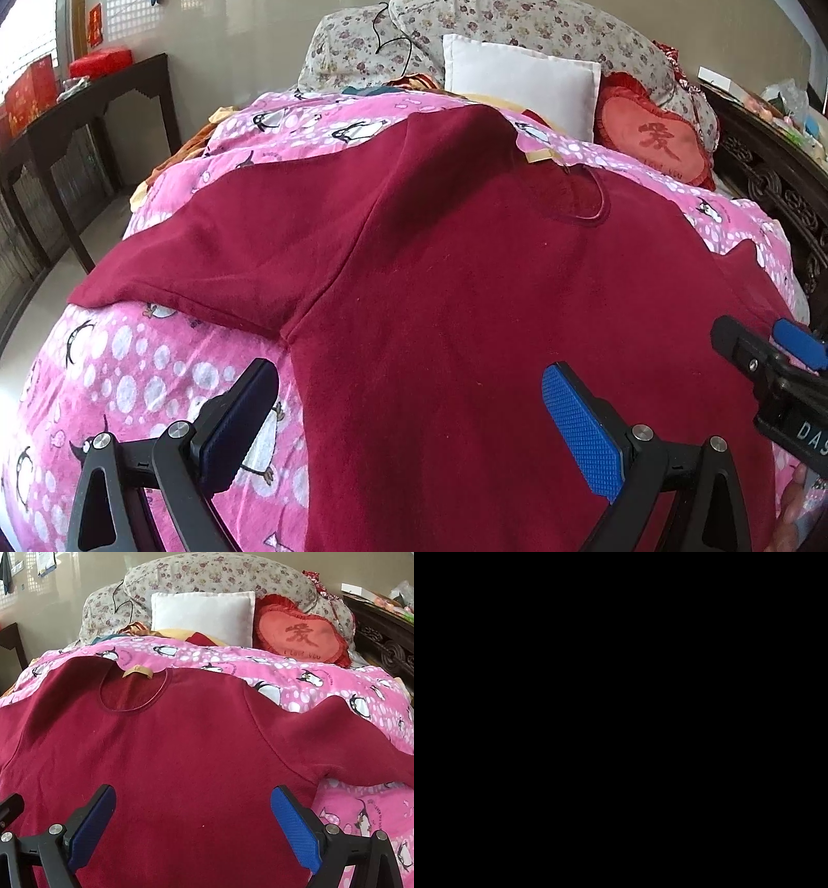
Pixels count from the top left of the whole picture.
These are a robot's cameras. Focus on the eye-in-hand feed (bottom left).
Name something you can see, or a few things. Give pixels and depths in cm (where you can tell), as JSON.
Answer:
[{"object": "pink penguin-print quilt", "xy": [376, 813]}, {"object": "dark red long-sleeved knit sweater", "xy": [189, 767], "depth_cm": 18.7}, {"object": "long floral bolster", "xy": [215, 573], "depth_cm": 67.4}, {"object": "white square cushion", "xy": [204, 616], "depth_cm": 64.5}]

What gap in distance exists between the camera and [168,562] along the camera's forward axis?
0.664m

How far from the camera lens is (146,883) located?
0.379ft

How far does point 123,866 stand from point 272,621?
829mm

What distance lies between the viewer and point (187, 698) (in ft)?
0.800

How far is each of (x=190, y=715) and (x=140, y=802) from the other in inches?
4.36

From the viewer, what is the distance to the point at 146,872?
0.403 feet

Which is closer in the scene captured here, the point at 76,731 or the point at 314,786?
the point at 314,786

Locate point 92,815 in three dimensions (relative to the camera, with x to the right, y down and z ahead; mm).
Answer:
(-52, 44, 73)

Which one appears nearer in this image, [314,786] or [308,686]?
[314,786]

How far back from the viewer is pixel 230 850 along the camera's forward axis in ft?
0.448

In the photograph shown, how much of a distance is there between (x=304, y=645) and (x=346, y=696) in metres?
0.425

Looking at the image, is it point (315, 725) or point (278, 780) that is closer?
point (278, 780)

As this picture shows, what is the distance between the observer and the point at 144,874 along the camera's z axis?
0.121 metres

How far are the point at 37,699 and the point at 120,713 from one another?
5.12 inches

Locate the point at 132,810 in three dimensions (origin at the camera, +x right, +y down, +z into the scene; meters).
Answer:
(-0.068, 0.084, 0.161)

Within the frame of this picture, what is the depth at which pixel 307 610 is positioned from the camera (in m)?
0.723

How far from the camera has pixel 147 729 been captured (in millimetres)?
214
